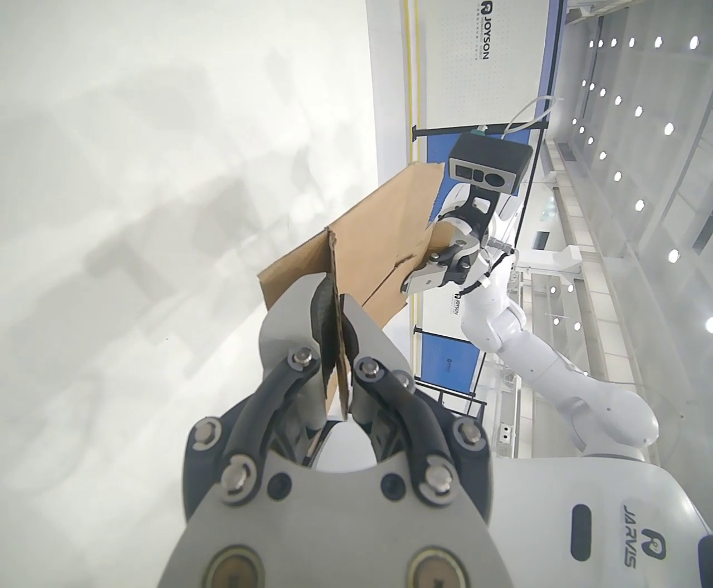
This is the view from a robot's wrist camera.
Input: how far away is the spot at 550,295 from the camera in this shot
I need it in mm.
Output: about 5408 millimetres
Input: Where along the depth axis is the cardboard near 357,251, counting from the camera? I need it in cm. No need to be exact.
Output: about 16 centimetres
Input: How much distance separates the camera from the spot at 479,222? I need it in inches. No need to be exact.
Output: about 13 inches
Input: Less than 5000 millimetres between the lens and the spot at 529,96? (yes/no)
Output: yes
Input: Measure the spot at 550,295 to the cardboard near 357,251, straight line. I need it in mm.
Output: about 6835 millimetres
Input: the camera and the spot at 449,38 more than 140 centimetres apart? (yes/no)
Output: yes
